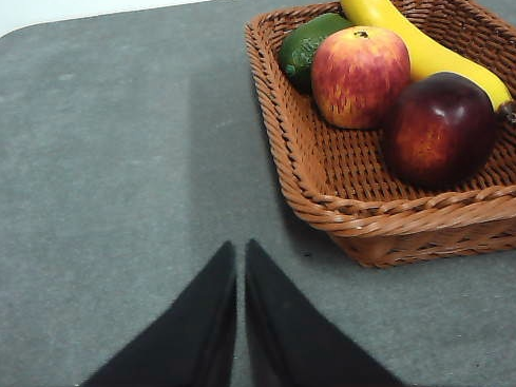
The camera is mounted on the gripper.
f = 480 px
Width of the plum please. Roughly is fine.
Answer:
0.06m, roughly.
Which has more distance from the camera: the wicker basket or the plum?
Answer:
My answer is the plum.
Tell me the distance from the viewpoint to the red-orange fruit. Roughly is fine.
Answer:
Maybe 0.32m.
